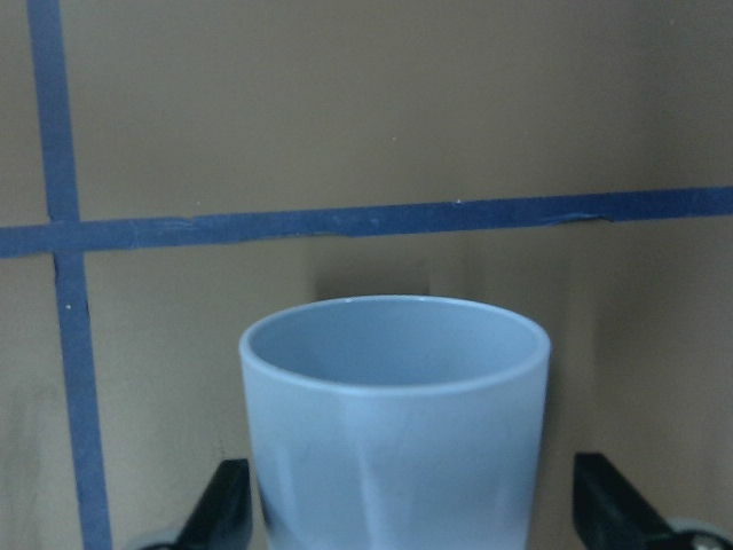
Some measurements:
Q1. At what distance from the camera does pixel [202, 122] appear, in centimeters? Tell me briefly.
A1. Pixel [202, 122] is at a depth of 17.3 cm.

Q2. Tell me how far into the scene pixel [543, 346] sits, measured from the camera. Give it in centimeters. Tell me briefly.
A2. From the lens, pixel [543, 346] is about 13.7 cm away.

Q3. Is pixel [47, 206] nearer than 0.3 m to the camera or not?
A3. yes

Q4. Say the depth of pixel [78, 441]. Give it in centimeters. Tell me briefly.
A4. Relative to the camera, pixel [78, 441] sits at a depth of 18.1 cm.

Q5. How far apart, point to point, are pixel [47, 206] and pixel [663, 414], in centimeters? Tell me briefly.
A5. The estimated distance from pixel [663, 414] to pixel [47, 206] is 22.3 cm.

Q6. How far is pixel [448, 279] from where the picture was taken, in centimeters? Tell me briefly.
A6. In this image, the depth of pixel [448, 279] is roughly 18.2 cm.

